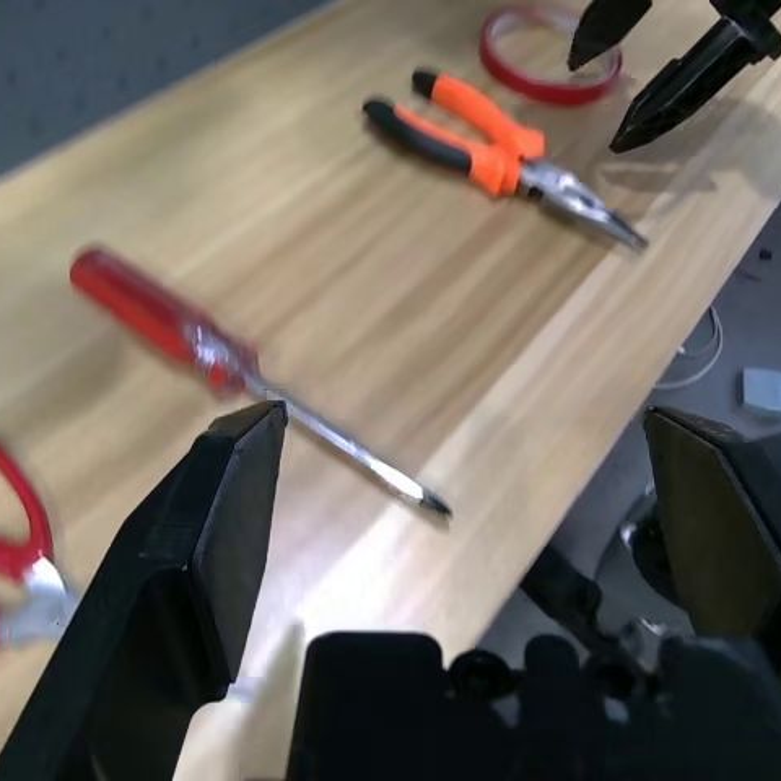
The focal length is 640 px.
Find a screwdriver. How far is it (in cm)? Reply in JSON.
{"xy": [139, 301], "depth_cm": 25.3}
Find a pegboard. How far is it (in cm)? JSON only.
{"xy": [5, 77], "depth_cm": 27.0}
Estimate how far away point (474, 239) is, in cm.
30.8
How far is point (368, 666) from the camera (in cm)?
6.1
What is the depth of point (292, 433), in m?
0.248
